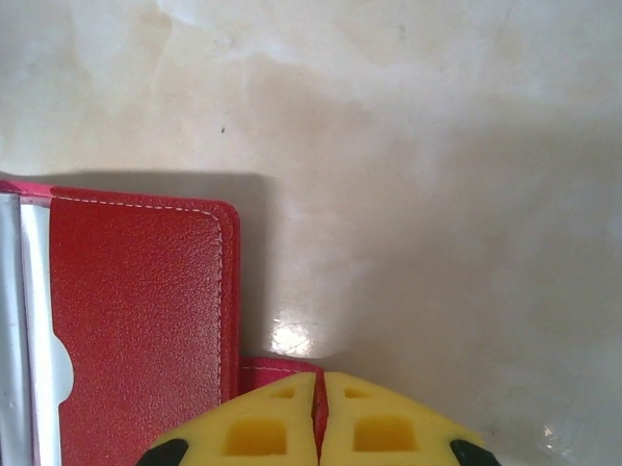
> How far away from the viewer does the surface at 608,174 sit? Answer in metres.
About 0.080 metres.
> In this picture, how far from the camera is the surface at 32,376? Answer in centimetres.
Around 12.1 centimetres.
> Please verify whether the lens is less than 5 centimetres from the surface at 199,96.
no
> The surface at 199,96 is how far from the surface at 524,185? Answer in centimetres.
Around 7.9 centimetres, point to point.
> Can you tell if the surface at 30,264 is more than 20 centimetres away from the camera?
no
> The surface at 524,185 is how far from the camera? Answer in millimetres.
About 85 millimetres from the camera.
